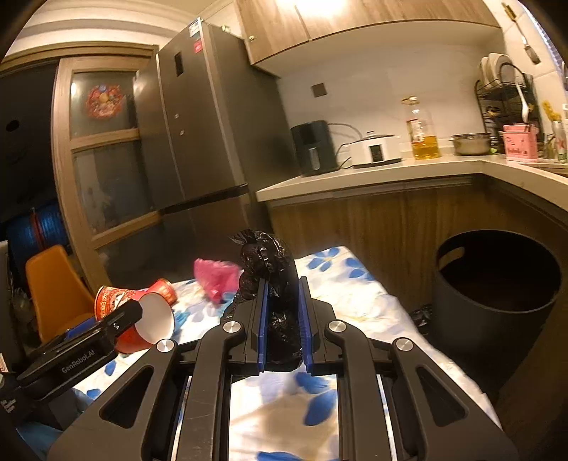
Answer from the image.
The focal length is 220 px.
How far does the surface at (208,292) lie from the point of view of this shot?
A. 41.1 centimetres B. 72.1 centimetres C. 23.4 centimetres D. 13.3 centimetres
A
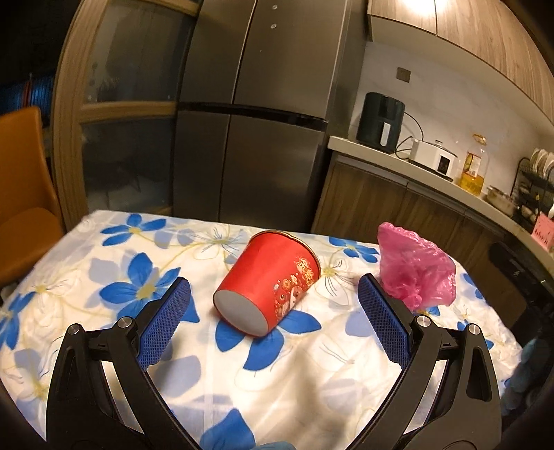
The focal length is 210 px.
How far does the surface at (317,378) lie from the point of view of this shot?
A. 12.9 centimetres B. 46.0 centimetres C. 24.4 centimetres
A
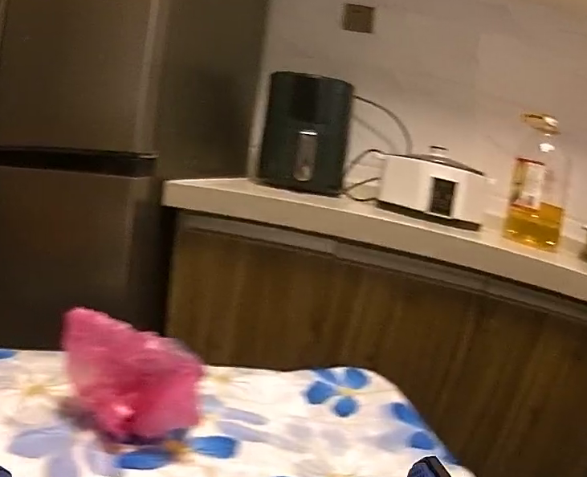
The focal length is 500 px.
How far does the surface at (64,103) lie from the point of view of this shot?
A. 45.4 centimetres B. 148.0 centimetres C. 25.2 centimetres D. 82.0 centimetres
D
